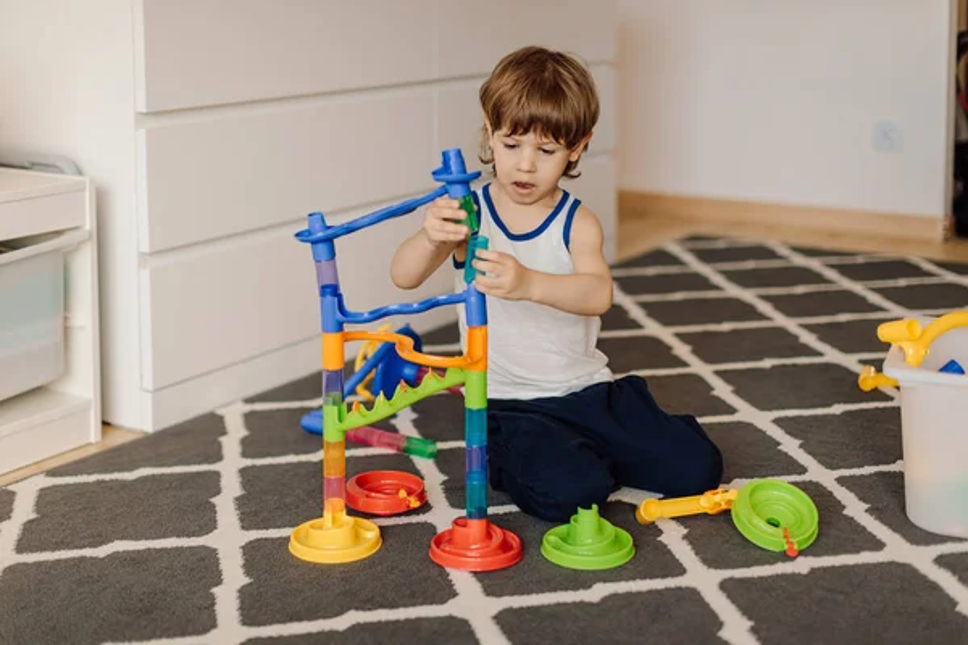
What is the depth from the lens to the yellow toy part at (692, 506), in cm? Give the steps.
Edges: (635, 514), (736, 497)
Actual size across the view ~ 12.2 cm
Size in the image = sqrt((736 - 635)**2 + (514 - 497)**2) = 102 px
Focal length ~ 2470 px
Depth = focal length * actual size / size in the image = 2470 * 12.2 / 102 = 295.4 cm
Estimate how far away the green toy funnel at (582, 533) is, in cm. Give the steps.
Edges: (540, 545), (635, 545)
Actual size across the view ~ 10.9 cm
Size in the image = 635 - 540 = 95 px
Depth = focal length * actual size / size in the image = 2470 * 10.9 / 95 = 283.4 cm
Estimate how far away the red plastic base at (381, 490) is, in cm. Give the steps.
Edges: (346, 493), (425, 493)
Actual size across the view ~ 9.8 cm
Size in the image = 425 - 346 = 79 px
Depth = focal length * actual size / size in the image = 2470 * 9.8 / 79 = 306.4 cm
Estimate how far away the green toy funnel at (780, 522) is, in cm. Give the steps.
Edges: (731, 517), (819, 517)
Actual size across the view ~ 10.3 cm
Size in the image = 819 - 731 = 88 px
Depth = focal length * actual size / size in the image = 2470 * 10.3 / 88 = 289.1 cm
